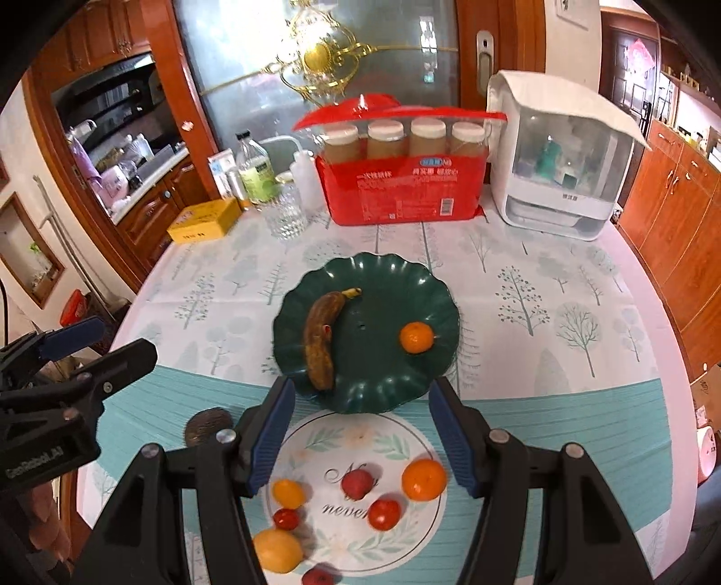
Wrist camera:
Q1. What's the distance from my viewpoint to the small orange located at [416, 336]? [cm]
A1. 31.4 centimetres

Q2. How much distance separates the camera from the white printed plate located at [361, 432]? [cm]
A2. 29.0 centimetres

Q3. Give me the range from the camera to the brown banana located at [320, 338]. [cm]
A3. 32.7 centimetres

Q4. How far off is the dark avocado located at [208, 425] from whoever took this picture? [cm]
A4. 25.7 centimetres

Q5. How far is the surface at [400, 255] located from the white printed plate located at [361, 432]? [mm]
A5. 257 millimetres

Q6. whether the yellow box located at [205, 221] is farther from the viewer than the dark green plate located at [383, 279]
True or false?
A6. true

